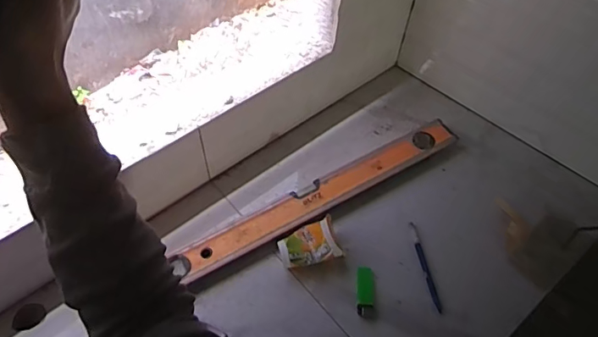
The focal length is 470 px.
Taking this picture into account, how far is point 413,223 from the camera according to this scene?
2.579ft

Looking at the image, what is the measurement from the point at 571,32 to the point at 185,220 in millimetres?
673

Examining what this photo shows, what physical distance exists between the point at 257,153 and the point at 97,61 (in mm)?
1557

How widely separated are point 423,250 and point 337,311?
6.88 inches

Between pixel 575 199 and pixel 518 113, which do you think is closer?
pixel 575 199

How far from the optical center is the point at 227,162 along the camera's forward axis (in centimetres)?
83.9

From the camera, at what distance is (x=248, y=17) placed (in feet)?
8.07

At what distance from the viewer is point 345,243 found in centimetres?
76.2

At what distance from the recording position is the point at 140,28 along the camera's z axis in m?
2.13

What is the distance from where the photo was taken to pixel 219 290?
2.364 feet

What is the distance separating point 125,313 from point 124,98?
1.96 metres

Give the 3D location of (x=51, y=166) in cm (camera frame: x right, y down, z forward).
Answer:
(-18.7, -0.2, 35.9)

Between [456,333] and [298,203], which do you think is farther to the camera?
[298,203]

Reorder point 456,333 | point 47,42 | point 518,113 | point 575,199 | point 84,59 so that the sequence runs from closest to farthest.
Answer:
point 47,42 → point 456,333 → point 575,199 → point 518,113 → point 84,59

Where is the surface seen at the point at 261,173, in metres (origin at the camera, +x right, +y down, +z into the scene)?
(-0.066, 0.008, 0.837)

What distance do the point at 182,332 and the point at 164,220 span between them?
0.41 meters

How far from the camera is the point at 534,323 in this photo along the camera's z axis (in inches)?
48.59

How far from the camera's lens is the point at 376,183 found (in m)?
0.81

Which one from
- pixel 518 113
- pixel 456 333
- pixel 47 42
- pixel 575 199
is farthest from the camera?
pixel 518 113

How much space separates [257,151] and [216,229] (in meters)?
0.17

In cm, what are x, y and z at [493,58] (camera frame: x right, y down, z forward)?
(34.9, -19.8, 85.1)

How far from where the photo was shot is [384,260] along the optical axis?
74.3 centimetres

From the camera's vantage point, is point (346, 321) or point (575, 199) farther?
point (575, 199)
